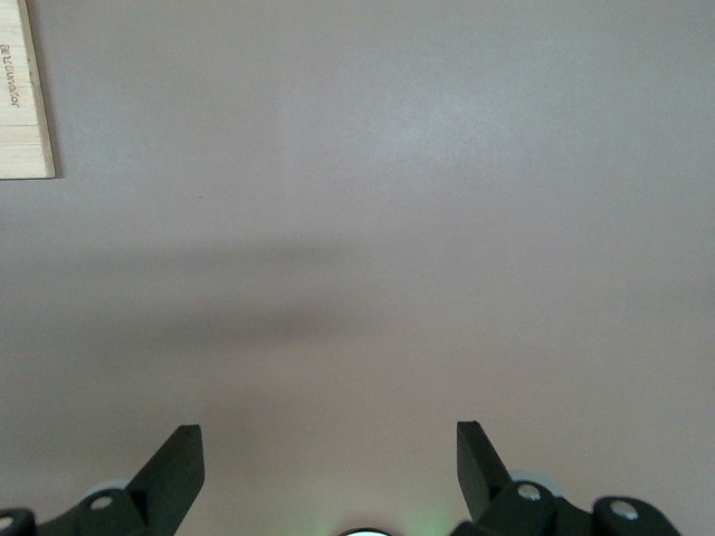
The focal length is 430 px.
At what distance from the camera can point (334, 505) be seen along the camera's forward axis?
2.167 ft

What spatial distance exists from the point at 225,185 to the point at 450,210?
0.296m

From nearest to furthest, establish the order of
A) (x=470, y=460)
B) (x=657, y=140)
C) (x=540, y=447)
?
(x=470, y=460)
(x=657, y=140)
(x=540, y=447)

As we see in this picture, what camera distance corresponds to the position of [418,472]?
648 millimetres

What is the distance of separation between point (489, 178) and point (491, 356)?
0.247 metres

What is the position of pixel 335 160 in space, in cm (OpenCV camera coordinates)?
(-3.2, -14.0, 55.4)

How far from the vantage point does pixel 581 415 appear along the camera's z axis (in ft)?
2.057

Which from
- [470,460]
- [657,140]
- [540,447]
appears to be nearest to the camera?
[470,460]

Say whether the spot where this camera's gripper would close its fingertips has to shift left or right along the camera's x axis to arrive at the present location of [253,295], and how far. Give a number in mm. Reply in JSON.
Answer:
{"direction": "left", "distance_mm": 136}

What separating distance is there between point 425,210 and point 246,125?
0.830 feet

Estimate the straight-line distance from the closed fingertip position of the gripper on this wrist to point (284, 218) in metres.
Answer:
0.435

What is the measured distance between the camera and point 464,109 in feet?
1.773

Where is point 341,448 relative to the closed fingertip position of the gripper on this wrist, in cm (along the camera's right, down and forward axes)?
(-1.7, 20.6, 47.7)

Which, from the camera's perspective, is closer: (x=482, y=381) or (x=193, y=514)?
(x=482, y=381)

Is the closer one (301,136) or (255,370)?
(301,136)

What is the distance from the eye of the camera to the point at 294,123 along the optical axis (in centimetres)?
54.5

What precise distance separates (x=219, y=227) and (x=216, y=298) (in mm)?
99

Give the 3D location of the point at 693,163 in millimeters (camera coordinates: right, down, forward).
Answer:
(429, -137, 552)

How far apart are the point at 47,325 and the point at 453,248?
574mm

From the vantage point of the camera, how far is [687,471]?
2.115 ft

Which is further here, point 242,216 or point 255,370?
point 255,370

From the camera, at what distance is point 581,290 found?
58.8 cm

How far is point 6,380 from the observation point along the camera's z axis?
0.619 meters

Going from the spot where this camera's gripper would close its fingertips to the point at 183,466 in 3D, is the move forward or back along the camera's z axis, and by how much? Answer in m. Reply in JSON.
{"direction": "back", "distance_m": 0.030}

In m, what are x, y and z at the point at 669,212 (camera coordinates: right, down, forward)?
(0.409, -0.075, 0.565)

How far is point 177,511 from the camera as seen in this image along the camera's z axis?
126 millimetres

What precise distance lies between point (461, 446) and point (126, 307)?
58.0 cm
